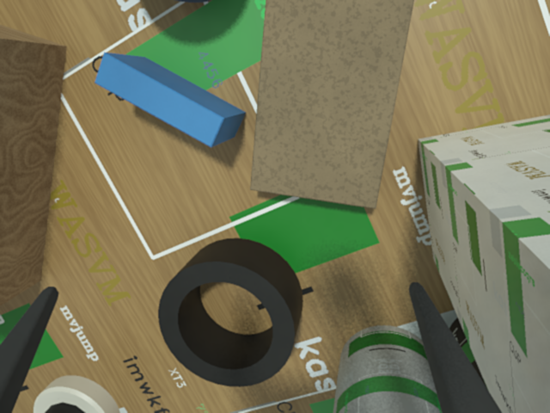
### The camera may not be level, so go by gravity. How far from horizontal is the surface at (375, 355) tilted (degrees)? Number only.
88

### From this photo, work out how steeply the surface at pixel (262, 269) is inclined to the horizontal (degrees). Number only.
90

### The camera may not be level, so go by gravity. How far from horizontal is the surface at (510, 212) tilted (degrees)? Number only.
90

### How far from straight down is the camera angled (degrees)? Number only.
20

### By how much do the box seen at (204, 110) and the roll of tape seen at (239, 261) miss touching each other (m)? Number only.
0.08

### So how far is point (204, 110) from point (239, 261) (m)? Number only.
0.11

